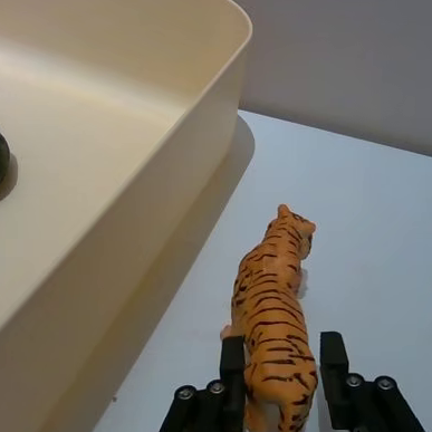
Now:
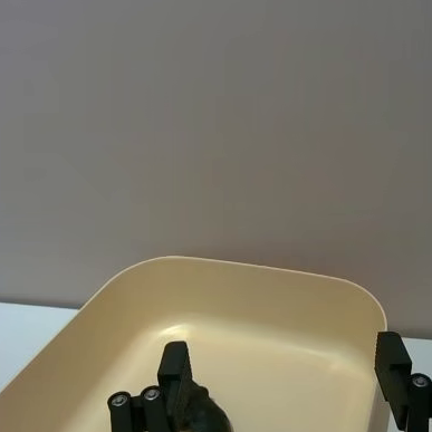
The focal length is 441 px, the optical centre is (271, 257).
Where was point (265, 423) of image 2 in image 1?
[66, 174]
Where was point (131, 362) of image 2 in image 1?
out of view
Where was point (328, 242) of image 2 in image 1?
out of view
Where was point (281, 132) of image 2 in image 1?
out of view
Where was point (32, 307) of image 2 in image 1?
out of view
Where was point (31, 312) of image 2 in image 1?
out of view
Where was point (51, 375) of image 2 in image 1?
out of view
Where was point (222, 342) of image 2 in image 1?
[33, 81]
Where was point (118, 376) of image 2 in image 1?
out of view
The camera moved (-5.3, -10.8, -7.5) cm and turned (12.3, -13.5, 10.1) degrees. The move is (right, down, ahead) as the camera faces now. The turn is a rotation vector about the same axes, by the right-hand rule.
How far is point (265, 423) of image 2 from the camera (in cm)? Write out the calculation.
Same point in image 1: (66, 174)
Lens distortion: small
With the camera's turn undone = (66, 174) rotated by (-12.3, 13.5, -10.1) degrees = (181, 297)
Disparity in y = 297 - 423 = -126 px
Pixels from centre = 297 - 257 = 40 px
Depth = (focal length · move down - pixels from centre · move ahead) / disparity = (441 · (-10.8) - 40 · (-7.5)) / (-126) = (-4762.8 - (-300)) / (-126) = -4462.8 / (-126) = 35.4 cm
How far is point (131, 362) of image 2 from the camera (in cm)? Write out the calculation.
Same point in image 1: out of view, so can't triangulate
Estimated depth ≈ 41.1 cm
